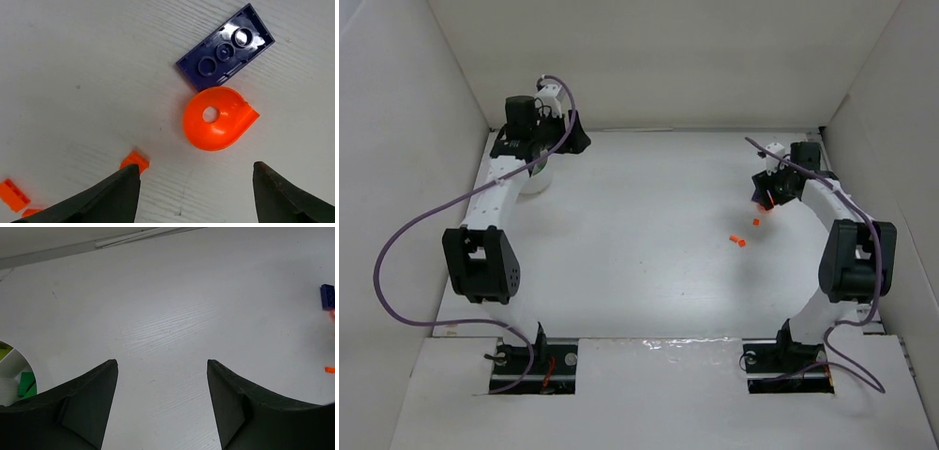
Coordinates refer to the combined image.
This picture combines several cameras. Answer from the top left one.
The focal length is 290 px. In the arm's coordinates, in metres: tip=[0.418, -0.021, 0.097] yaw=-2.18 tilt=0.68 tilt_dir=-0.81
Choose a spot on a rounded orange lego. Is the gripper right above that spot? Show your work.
Rounded orange lego: pixel (218, 117)
Spot straight below the gripper: (185, 138)
Gap right in the image ≈ 0.022 m
Gap up in the image ≈ 0.018 m
Image right, in the arm's axes = (cos(yaw), sin(yaw)) = (cos(-2.18), sin(-2.18)) = (-0.572, -0.820)
Image up, in the arm's axes = (-sin(yaw), cos(yaw)) = (0.820, -0.572)
Move = gap right × image right + gap up × image up = 0.022 × (-0.572, -0.820) + 0.018 × (0.820, -0.572) = (0.002, -0.028) m
New position = tip + move = (0.418, -0.021) + (0.002, -0.028) = (0.420, -0.049) m
Length of the move = √(0.002² + (-0.028)²) = 0.028 m
Lined up (within 0.02 m)? 0.028 ≥ 0.02, so no
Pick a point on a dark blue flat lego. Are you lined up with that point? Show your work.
Dark blue flat lego: pixel (224, 47)
Spot straight below the gripper: (185, 138)
Gap right in the image ≈ 0.028 m
Gap up in the image ≈ 0.065 m
Image right, in the arm's axes = (cos(yaw), sin(yaw)) = (cos(-2.18), sin(-2.18)) = (-0.572, -0.820)
Image up, in the arm's axes = (-sin(yaw), cos(yaw)) = (0.820, -0.572)
Move = gap right × image right + gap up × image up = 0.028 × (-0.572, -0.820) + 0.065 × (0.820, -0.572) = (0.037, -0.060) m
New position = tip + move = (0.418, -0.021) + (0.037, -0.060) = (0.455, -0.081) m
Length of the move = √(0.037² + (-0.060)²) = 0.070 m
Lined up (within 0.02 m)? 0.070 ≥ 0.02, so no
